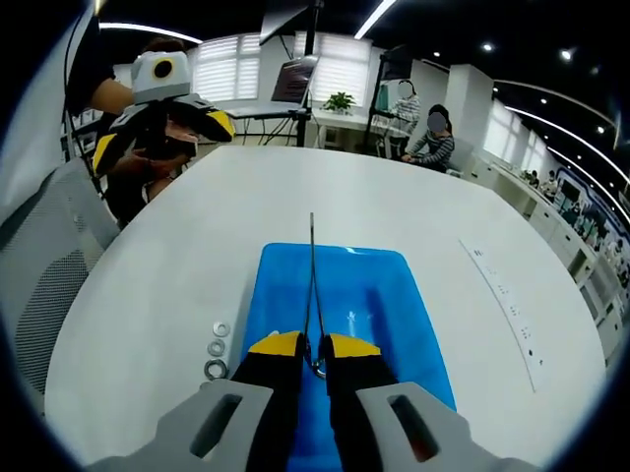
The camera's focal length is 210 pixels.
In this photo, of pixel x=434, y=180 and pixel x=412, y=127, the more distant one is pixel x=412, y=127.
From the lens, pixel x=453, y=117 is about 2731mm away.
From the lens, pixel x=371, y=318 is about 177mm away.
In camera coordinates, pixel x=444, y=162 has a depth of 1680mm.
